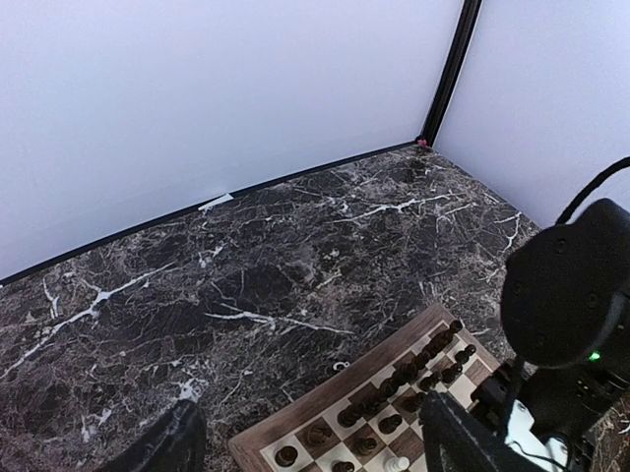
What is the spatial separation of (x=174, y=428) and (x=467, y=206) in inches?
25.37

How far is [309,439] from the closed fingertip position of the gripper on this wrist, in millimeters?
202

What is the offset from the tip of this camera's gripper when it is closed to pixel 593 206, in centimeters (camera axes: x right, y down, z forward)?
(10.7, -6.6, 0.4)

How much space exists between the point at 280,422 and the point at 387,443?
0.099m

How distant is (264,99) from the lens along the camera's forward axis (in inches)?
18.91

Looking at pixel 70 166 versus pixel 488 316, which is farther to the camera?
pixel 488 316

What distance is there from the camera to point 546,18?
478 millimetres

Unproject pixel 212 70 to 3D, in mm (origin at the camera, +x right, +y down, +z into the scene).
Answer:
(-125, -220, 397)

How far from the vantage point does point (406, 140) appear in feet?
2.645

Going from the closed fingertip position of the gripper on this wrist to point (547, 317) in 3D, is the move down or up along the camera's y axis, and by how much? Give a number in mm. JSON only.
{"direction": "up", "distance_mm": 23}

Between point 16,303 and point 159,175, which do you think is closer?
point 16,303

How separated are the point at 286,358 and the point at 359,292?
131 millimetres

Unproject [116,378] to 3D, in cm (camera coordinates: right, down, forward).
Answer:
(-19.5, 14.4, 28.8)

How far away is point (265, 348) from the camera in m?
0.347

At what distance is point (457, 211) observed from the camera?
1.927ft

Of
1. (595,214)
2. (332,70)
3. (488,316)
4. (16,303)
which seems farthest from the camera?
(332,70)

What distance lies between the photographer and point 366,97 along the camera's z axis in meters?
0.616

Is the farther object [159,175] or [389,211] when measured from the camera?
[389,211]

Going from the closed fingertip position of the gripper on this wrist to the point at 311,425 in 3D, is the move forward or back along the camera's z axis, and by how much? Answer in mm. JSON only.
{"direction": "forward", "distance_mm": 174}

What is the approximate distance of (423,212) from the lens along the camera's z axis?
1.859ft

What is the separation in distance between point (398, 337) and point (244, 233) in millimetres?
249

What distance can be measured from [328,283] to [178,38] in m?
0.360

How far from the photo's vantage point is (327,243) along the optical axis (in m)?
0.476

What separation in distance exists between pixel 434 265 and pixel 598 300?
40.1 cm

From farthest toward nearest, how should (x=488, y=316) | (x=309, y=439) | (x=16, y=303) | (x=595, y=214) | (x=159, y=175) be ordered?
(x=159, y=175)
(x=488, y=316)
(x=16, y=303)
(x=309, y=439)
(x=595, y=214)

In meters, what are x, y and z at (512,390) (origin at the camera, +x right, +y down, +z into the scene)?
(0.122, 0.091, 0.161)

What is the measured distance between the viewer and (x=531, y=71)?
562mm
